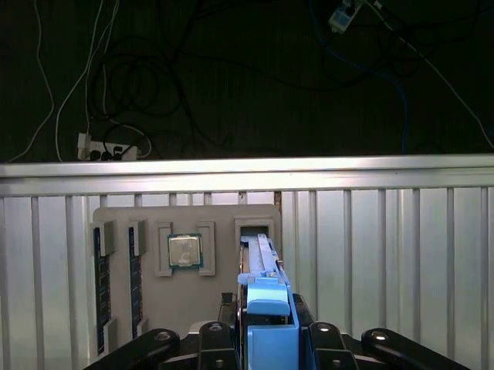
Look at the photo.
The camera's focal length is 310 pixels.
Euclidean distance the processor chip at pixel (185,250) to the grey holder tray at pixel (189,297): 5.5 centimeters
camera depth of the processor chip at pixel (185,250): 32.7 centimeters
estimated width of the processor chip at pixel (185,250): 3.6 centimeters
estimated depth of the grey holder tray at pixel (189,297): 33.8 centimeters
